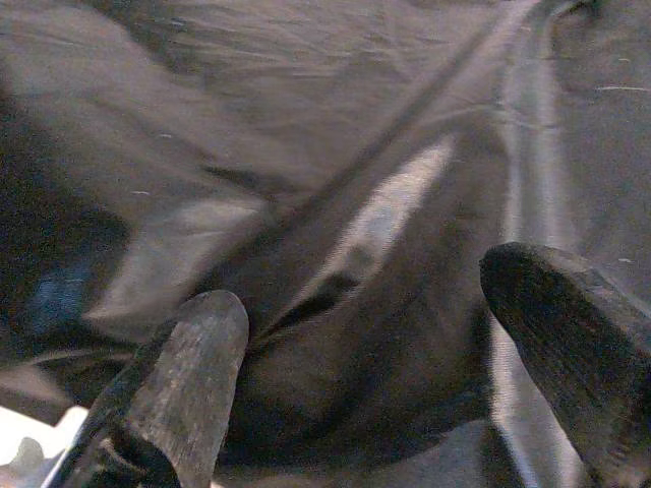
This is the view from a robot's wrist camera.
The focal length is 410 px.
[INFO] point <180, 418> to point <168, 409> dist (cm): 0.3
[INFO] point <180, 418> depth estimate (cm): 6.4
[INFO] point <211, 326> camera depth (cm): 8.3
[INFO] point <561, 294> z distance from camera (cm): 7.6
